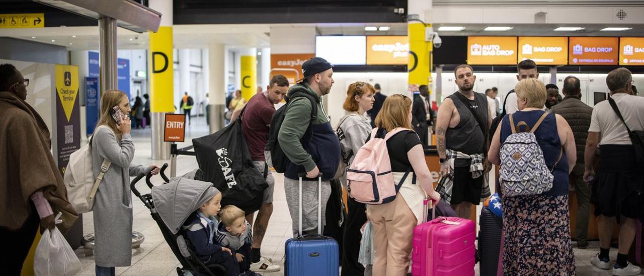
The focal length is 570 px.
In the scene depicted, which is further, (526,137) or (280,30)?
(280,30)

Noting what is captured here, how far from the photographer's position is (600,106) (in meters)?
4.36

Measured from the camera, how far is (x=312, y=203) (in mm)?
3670

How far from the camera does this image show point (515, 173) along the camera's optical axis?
3.34 metres

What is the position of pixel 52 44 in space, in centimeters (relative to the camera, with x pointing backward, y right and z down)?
(-1977, -939, -325)

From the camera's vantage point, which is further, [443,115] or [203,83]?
[203,83]

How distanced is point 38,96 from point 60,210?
77.7 inches

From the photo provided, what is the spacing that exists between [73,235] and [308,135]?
267cm

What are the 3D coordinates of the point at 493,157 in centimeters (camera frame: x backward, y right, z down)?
(-368, 112, 13)

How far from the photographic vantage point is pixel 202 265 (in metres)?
3.30

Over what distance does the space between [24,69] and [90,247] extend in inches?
62.2

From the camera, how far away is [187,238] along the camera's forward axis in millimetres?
3357

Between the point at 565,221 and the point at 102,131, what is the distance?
2.94 m

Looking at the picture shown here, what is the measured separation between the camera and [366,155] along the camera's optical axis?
3.38m

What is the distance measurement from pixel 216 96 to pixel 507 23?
33.3 ft

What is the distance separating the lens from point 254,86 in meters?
25.1

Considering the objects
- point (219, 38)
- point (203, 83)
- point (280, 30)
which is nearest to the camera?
point (280, 30)

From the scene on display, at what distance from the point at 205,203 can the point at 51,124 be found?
2318 mm

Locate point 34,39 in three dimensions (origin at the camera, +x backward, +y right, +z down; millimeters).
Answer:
(-17328, -8767, -3004)

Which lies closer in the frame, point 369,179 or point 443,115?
point 369,179

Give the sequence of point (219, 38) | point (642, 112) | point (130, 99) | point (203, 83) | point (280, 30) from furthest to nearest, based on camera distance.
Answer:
point (203, 83) > point (130, 99) > point (219, 38) > point (280, 30) > point (642, 112)

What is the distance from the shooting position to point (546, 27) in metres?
13.5

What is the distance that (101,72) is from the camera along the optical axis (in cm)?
504
